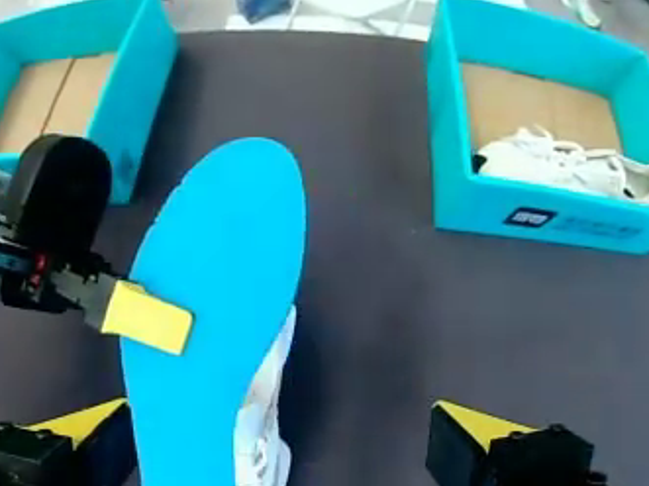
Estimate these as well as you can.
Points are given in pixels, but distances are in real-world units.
**Could you work out the distance between the spot at x=140, y=400 and the spot at x=444, y=89?**
approx. 47.3 centimeters

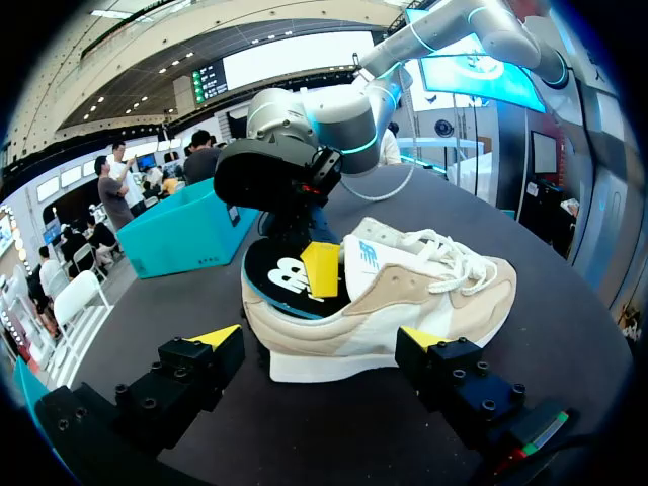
**Could you work out the distance between the spot at x=454, y=284 and the spot at x=480, y=144?**
approx. 260.1 centimeters

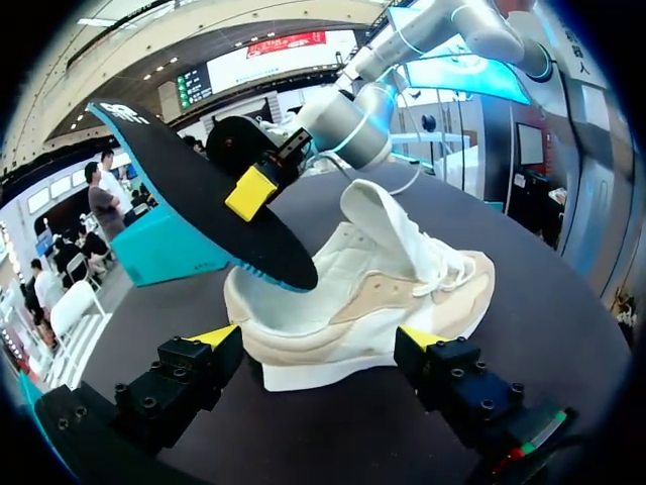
**Could you work out the distance between the spot at x=331, y=176 and the spot at x=285, y=128?**
approx. 59.6 centimeters

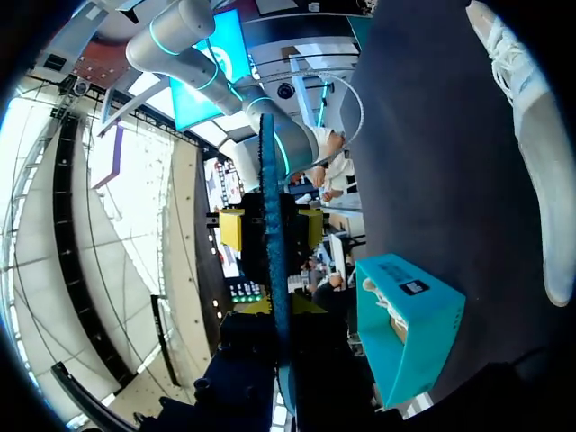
**Could you work out the distance between the spot at x=326, y=79 and the spot at x=435, y=224?**
approx. 204.7 centimeters

